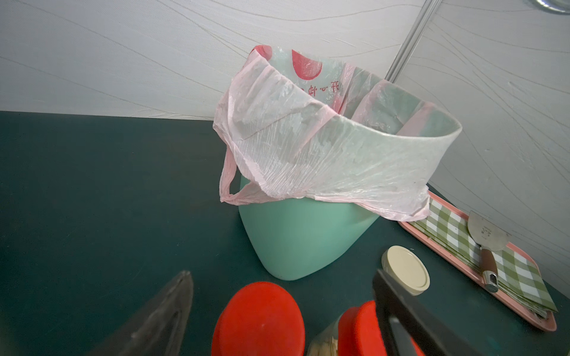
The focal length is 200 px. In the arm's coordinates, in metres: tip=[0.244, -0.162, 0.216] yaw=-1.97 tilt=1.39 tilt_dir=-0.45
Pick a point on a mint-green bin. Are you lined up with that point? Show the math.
Mint-green bin: pixel (301, 233)
Where the gripper would land if lowered straight down: (253, 337)
Offset right in the image: about 0.047 m
Offset up in the image: about 0.095 m
Image right, in the arm's axes = (cos(yaw), sin(yaw)) = (cos(-1.97), sin(-1.97)) = (-0.389, -0.921)
Image up, in the arm's axes = (-sin(yaw), cos(yaw)) = (0.921, -0.389)
Move = offset right * image right + offset up * image up = 0.047 * (-0.389, -0.921) + 0.095 * (0.921, -0.389) = (0.069, -0.080) m
Goal = tip + move = (0.244, -0.162) + (0.069, -0.080) = (0.313, -0.242) m
Distance to move = sqrt(0.069^2 + (-0.080)^2) = 0.106 m
Lined up (within 0.02 m)? 0.106 >= 0.02, so no
